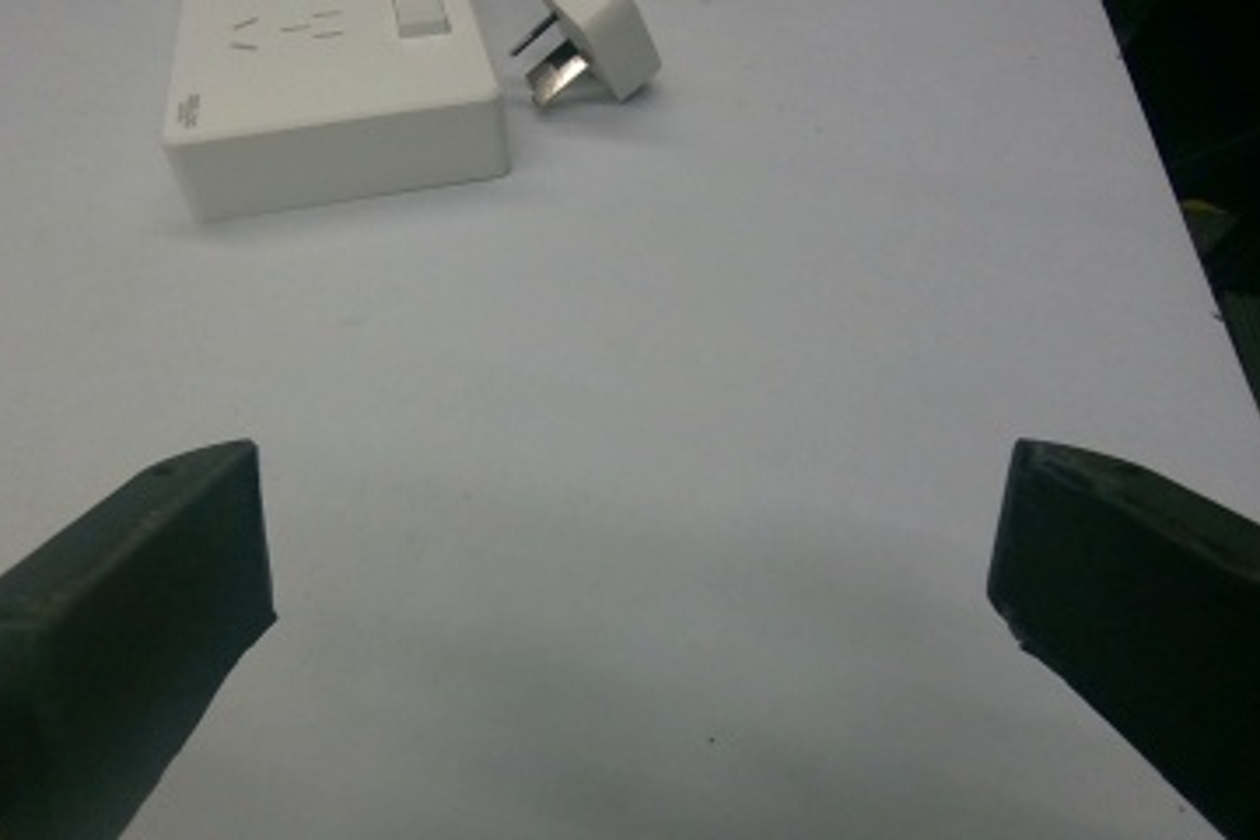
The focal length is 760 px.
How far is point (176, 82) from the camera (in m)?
0.201
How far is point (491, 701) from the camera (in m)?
0.125
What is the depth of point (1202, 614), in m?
0.066
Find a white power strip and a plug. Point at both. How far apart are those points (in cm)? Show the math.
White power strip: at (330, 92), depth ≈ 19.7 cm
Plug: at (603, 50), depth ≈ 21.5 cm
Gap in the image plane ≈ 7.5 cm
Depth gap = 21.5 − 19.7 = 1.8 cm
Distance = √(gap in the image plane² + depth gap²) = √(7.5² + 1.8²) = 7.7 cm
